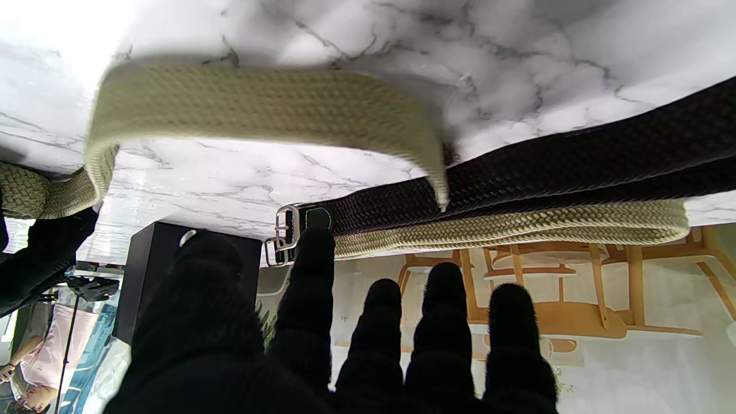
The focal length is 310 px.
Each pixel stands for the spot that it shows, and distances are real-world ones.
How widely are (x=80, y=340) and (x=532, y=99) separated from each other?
10.772 feet

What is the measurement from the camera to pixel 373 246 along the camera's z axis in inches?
13.91

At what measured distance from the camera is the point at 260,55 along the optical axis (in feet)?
0.401

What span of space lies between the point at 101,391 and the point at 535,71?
2888mm

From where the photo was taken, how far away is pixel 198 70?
0.122m

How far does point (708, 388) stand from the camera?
0.439m

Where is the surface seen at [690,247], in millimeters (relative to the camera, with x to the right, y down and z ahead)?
(539, 45, 504)

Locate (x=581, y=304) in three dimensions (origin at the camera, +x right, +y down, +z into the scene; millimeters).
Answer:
(385, 147, 545)

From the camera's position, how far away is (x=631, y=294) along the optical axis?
1.703 feet

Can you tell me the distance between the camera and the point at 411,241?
314 millimetres

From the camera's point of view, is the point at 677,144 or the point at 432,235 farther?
the point at 432,235

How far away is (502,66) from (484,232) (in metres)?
0.169

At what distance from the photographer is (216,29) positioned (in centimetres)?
11.1

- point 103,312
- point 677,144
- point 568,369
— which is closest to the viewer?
point 677,144

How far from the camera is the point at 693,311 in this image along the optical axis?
0.478 metres

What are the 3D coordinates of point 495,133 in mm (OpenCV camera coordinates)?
(73, -47, 171)

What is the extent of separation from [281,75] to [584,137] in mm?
153

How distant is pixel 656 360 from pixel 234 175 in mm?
651

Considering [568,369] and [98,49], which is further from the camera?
[568,369]

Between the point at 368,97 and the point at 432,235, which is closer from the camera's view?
the point at 368,97

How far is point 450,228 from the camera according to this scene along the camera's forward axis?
0.942ft

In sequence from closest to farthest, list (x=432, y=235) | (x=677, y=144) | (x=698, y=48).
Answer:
(x=698, y=48)
(x=677, y=144)
(x=432, y=235)

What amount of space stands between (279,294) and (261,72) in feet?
3.016
